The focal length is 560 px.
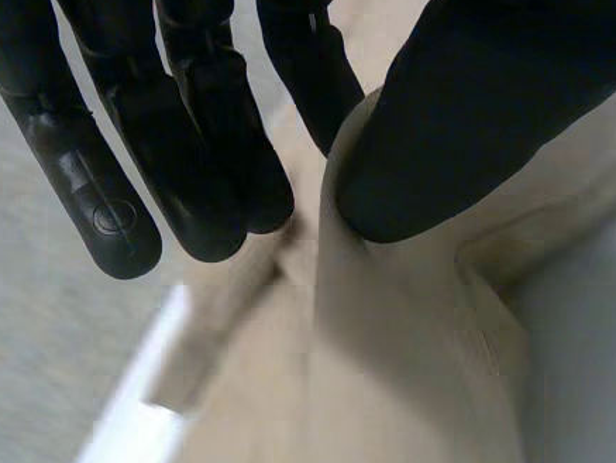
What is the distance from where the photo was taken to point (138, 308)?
62.5 cm

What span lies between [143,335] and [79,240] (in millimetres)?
129

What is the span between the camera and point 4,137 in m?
0.57

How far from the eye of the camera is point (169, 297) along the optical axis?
636 mm

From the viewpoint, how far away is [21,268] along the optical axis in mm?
576

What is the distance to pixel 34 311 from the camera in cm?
58.1

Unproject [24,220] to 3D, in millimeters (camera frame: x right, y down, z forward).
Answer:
(-304, -12, 577)

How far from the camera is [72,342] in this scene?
0.60 m

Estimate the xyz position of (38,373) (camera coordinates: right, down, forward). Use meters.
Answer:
(-0.297, 0.156, 0.583)

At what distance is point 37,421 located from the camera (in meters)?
0.58

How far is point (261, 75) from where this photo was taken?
0.68 metres

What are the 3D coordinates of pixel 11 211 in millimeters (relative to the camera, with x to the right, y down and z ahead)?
(-315, -22, 572)

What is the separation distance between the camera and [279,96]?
0.69m
